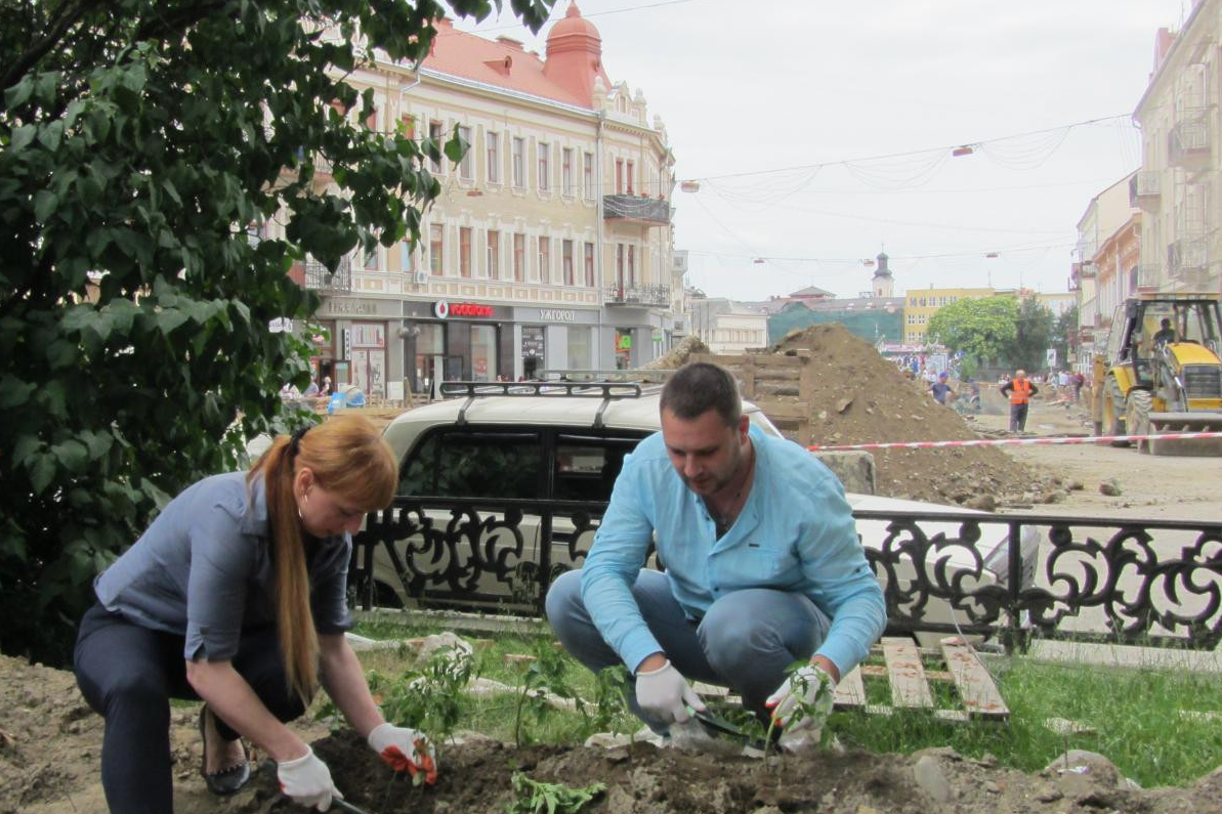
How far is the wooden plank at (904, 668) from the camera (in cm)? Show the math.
Endpoints: (899, 637), (914, 708)
Real size ≈ 25.9 cm
Apparent size = sqrt((914 - 899)^2 + (708 - 637)^2) = 73 px
Focal length ≈ 1260 px
Distance = focal length * real size / apparent size = 1260 * 25.9 / 73 = 447.0 cm
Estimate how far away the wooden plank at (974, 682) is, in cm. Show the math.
Endpoints: (952, 636), (989, 717)
Real size ≈ 30.3 cm
Apparent size = sqrt((989 - 952)^2 + (717 - 636)^2) = 89 px
Distance = focal length * real size / apparent size = 1260 * 30.3 / 89 = 429.0 cm
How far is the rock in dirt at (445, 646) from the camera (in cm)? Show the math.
Endpoints: (416, 653), (472, 646)
Real size ≈ 26.2 cm
Apparent size = sqrt((472 - 416)^2 + (653 - 646)^2) = 56 px
Distance = focal length * real size / apparent size = 1260 * 26.2 / 56 = 589.5 cm
